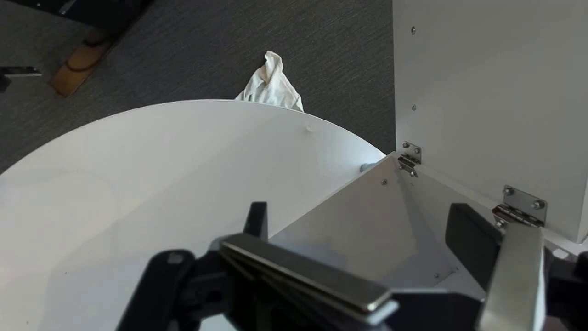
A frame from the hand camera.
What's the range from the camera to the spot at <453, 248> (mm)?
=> 155
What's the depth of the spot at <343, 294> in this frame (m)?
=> 0.081
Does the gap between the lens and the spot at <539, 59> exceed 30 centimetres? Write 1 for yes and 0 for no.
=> 0
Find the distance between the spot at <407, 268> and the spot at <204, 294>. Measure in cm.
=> 55.2
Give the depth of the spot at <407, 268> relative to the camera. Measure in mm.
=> 595
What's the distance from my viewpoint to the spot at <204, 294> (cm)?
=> 11.2
